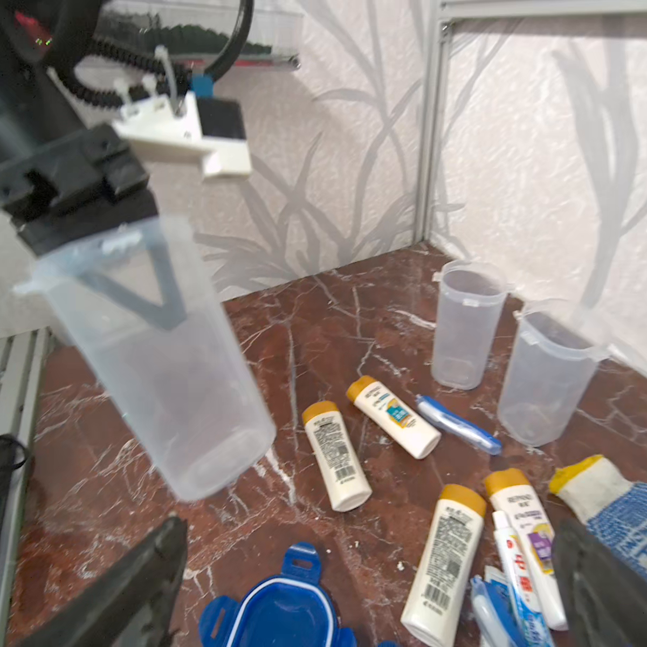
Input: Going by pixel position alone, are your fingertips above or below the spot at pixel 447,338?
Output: Below
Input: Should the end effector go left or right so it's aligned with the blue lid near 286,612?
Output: left
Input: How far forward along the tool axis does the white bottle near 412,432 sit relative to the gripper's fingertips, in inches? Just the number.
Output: 9.6
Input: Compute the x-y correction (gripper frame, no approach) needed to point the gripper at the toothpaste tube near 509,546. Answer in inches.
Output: right 4.7, down 8.0
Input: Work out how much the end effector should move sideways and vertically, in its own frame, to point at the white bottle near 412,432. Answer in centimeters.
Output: right 4.8, down 18.7
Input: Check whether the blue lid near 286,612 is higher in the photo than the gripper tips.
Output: No
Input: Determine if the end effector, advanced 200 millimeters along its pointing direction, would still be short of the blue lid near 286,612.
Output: No
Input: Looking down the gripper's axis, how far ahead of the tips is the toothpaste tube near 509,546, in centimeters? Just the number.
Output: 13.4
